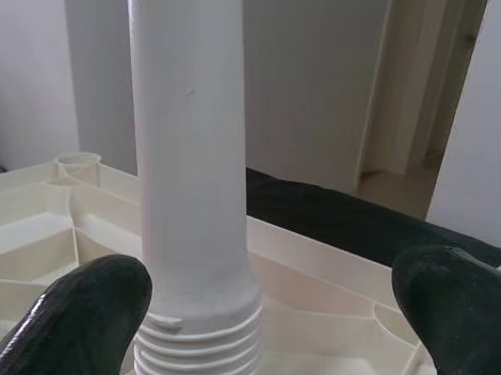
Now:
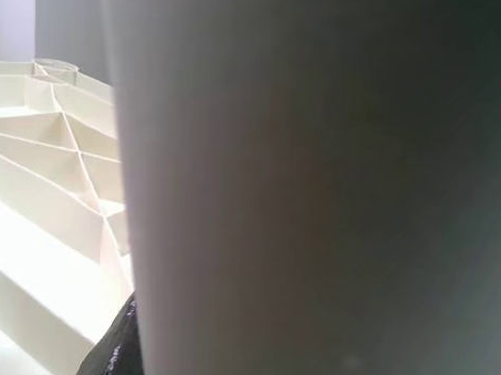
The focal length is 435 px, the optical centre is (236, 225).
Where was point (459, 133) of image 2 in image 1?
out of view
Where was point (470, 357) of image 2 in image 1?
out of view
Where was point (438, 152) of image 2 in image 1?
out of view
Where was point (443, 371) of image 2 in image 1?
out of view
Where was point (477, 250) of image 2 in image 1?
out of view
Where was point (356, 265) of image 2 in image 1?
out of view
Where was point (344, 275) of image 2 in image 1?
out of view
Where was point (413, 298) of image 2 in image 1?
out of view
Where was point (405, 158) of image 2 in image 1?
out of view
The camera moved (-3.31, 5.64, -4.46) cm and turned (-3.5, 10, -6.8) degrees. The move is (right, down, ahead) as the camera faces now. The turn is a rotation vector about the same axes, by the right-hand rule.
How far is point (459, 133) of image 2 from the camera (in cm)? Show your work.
Match in image 1: out of view, so can't triangulate
Estimated depth ≈ 4.8 cm
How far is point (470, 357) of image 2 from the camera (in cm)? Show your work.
Match in image 1: out of view, so can't triangulate
Estimated depth ≈ 5.9 cm
